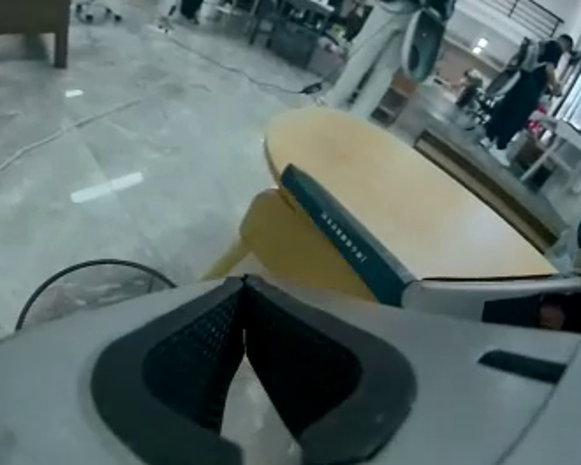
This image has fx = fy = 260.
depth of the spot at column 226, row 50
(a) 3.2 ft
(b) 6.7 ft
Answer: b
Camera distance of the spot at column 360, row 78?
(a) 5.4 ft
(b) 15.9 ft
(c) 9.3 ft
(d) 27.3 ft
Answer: a
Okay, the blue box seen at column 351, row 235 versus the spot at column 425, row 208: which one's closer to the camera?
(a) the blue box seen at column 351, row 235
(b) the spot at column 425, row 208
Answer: a
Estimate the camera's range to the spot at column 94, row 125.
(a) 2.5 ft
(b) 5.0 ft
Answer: a
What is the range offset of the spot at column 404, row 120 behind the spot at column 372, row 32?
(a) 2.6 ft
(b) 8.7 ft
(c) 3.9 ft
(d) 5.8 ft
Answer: c
